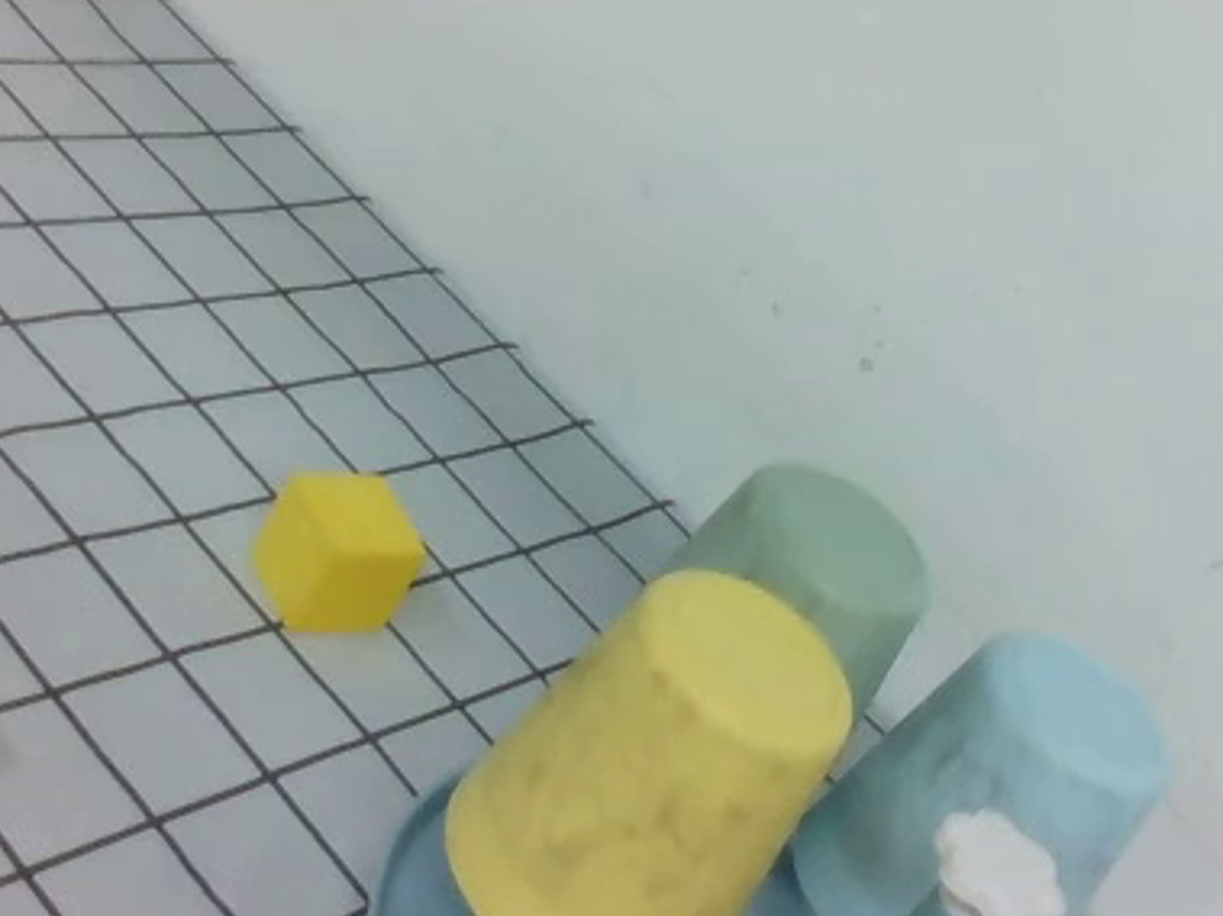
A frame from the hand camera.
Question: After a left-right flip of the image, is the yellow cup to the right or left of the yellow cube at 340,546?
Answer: left

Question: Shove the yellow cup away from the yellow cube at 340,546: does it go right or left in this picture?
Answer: right

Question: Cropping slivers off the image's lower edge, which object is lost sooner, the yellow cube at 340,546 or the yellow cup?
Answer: the yellow cup

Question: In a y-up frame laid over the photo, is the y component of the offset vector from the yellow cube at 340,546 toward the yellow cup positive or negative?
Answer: negative

